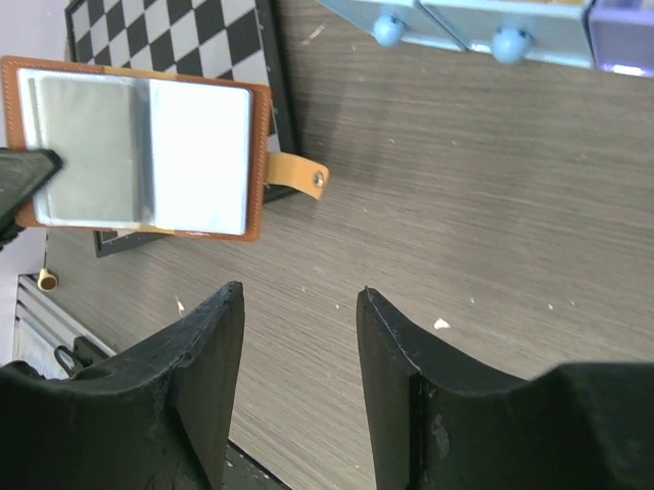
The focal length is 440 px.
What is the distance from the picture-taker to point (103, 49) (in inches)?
19.07

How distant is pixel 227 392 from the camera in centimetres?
11.8

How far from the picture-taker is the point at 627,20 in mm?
174

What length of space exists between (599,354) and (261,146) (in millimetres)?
230

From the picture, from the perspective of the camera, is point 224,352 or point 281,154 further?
point 281,154

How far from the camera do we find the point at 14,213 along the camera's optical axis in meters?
0.266

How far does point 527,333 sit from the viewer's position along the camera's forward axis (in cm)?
27.0

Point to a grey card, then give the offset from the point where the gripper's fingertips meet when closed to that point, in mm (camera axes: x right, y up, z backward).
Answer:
(85,148), offset (-139, 77, -114)

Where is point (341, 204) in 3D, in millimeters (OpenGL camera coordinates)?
(11, 31, -340)

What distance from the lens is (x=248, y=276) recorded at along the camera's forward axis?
0.399m

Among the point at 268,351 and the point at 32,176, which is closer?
the point at 32,176

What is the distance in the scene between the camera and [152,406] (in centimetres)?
6.1

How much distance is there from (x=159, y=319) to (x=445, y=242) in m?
0.332

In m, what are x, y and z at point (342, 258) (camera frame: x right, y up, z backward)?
(0.011, -0.011, -0.341)

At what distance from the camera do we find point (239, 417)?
413 millimetres

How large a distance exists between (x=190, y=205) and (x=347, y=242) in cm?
12.0

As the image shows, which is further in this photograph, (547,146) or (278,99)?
(278,99)

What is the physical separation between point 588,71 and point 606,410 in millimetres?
268
